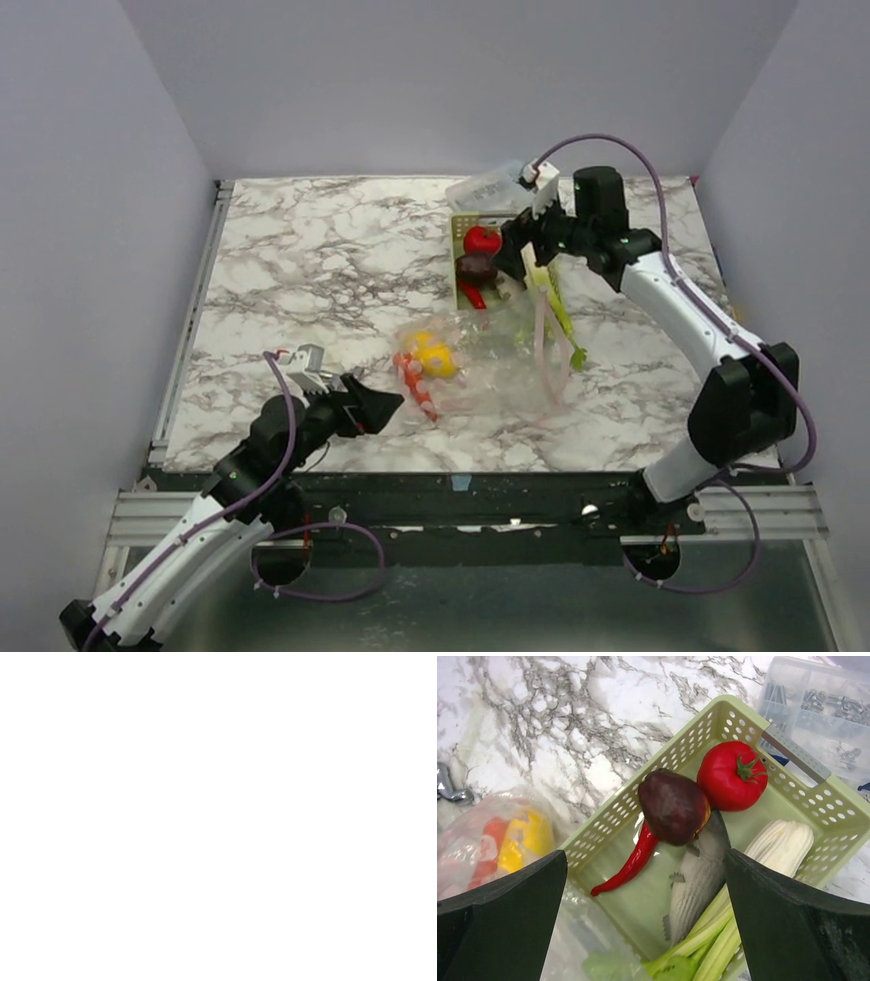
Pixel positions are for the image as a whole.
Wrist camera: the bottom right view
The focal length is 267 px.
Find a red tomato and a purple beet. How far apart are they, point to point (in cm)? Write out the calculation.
Red tomato: at (732, 777), depth ≈ 28.7 cm
Purple beet: at (673, 807), depth ≈ 26.3 cm
Offset in the image plane ≈ 7.4 cm
Depth offset = 28.7 - 26.3 = 2.4 cm
Distance = sqrt(offset in the image plane^2 + depth offset^2) = sqrt(7.4^2 + 2.4^2) = 7.8 cm
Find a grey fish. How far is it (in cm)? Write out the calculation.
Pixel: (697, 880)
Edges: (666, 934), (726, 828)
Apparent size = sqrt((726 - 666)^2 + (934 - 828)^2) = 122 px
True size ≈ 14.0 cm
Distance = focal length * true size / apparent size = 267 * 14.0 / 122 = 30.6 cm
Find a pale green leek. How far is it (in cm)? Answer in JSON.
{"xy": [722, 948], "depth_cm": 25.1}
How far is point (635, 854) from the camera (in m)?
0.324
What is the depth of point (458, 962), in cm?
6.7
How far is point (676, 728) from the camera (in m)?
0.381
